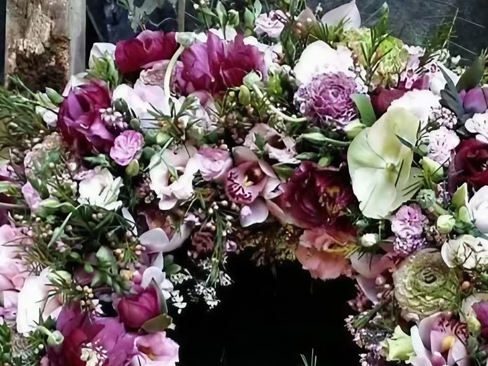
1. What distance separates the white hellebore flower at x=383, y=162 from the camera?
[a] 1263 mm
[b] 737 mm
b
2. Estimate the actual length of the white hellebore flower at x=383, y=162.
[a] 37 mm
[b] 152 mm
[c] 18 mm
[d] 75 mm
d
